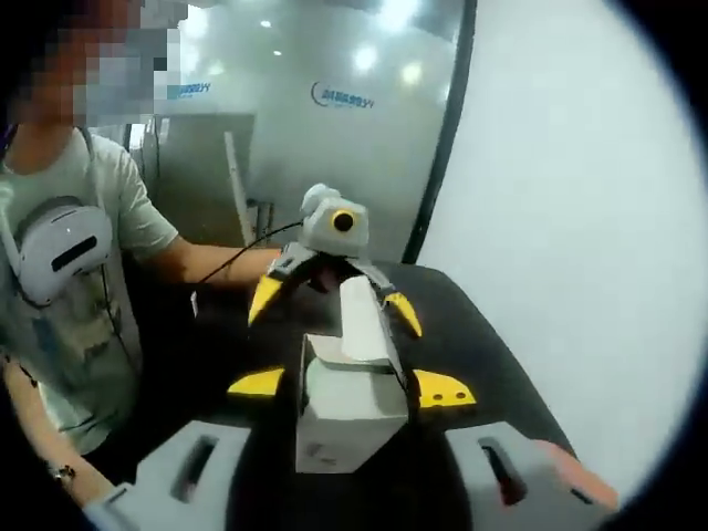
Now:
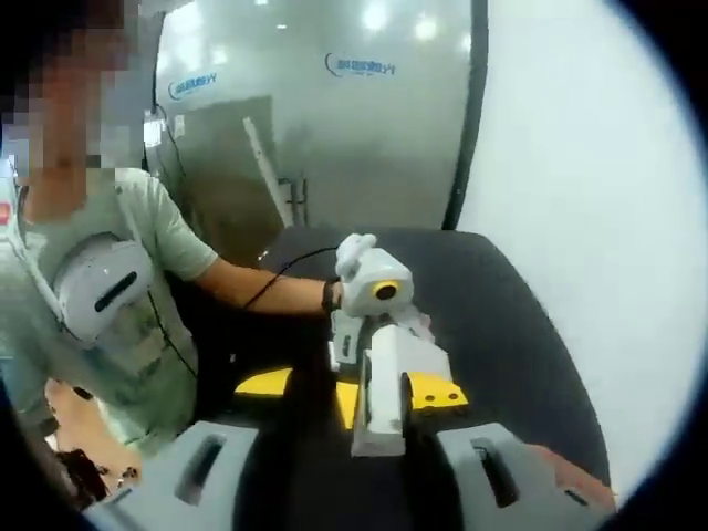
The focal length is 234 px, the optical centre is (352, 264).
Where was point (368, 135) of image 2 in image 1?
[340, 168]
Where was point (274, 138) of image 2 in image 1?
[250, 157]
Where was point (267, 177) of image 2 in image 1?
[237, 195]
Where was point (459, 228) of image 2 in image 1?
[419, 263]
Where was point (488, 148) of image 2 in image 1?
[453, 189]
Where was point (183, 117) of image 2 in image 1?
[168, 121]
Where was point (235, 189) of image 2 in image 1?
[204, 203]
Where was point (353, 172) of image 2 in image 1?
hidden
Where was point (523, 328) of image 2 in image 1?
[482, 356]
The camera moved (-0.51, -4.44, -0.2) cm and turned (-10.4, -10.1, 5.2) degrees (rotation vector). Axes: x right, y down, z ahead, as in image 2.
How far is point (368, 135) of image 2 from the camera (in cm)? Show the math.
Match in image 1: (340, 168)
Lens distortion: too large to triangulate
Depth: about 75.4 cm
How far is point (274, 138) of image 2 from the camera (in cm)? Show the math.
Match in image 1: (250, 157)
Lens distortion: too large to triangulate
Depth: about 75.0 cm
